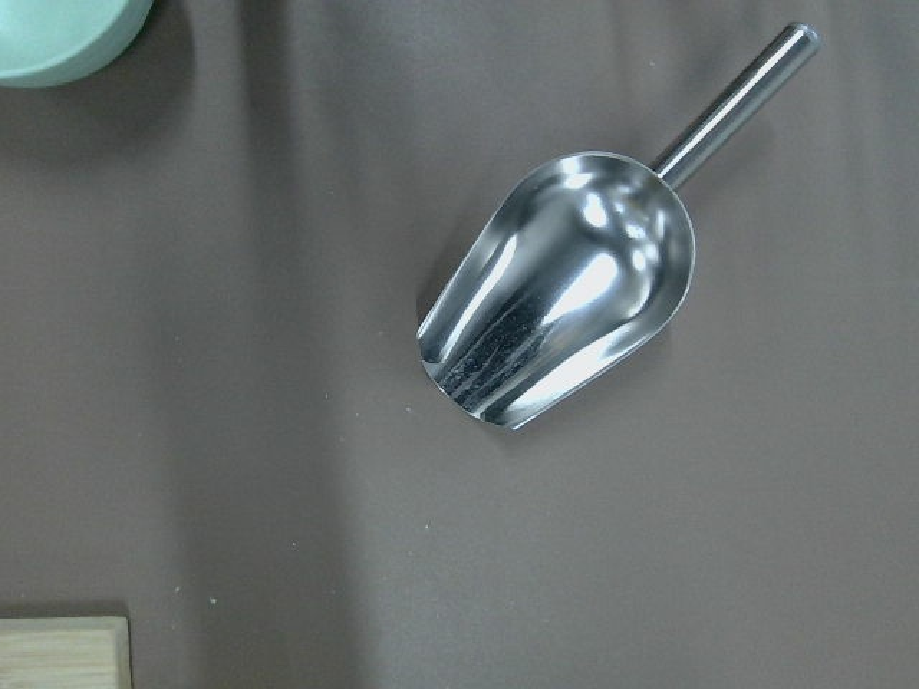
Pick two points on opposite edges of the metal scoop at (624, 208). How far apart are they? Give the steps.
Real size ≈ 8.0 cm
Edges: (567, 157), (692, 269)
Apparent size = sqrt((692 - 567)^2 + (269 - 157)^2) = 168 px
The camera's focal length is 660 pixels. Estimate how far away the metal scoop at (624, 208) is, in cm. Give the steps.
Depth = focal length * real size / apparent size = 660 * 8.0 / 168 = 31.4 cm
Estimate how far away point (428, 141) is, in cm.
35.1
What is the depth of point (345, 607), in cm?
35.1
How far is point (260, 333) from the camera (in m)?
0.349
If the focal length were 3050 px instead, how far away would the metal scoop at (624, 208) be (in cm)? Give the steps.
Depth = focal length * real size / apparent size = 3050 * 8.0 / 168 = 145.2 cm
